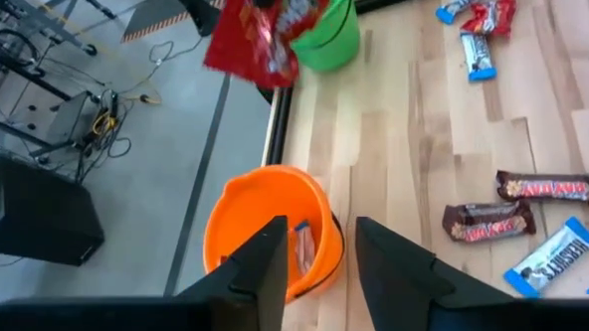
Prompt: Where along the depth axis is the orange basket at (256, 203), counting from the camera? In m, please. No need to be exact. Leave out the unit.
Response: 0.44

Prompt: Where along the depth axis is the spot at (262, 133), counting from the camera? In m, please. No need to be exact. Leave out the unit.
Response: 1.82

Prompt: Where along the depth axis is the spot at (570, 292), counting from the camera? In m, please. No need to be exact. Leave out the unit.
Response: 0.32

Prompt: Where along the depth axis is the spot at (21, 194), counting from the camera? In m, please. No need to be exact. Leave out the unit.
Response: 1.84

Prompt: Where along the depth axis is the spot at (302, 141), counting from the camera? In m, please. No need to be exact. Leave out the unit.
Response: 0.56

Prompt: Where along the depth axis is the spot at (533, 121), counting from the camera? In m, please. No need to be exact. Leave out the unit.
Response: 0.40

